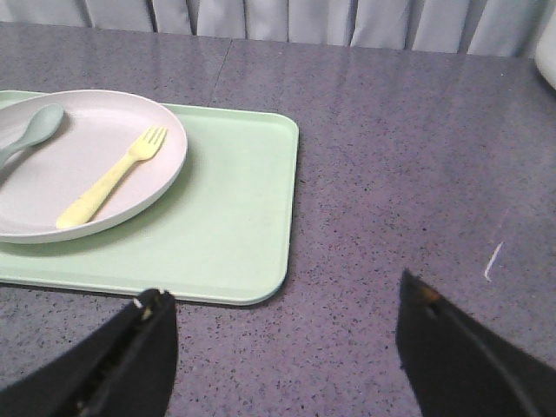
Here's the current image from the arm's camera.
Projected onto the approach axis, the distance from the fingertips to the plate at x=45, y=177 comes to 298 mm.
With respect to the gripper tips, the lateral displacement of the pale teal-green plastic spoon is 254 mm to the left.
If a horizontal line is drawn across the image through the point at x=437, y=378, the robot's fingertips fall above it.
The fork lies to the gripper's left.
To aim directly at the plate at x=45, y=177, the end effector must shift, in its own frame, down.
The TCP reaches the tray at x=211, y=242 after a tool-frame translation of 59 mm to the left, 93 mm down and 230 mm forward.
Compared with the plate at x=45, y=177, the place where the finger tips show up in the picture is lower.
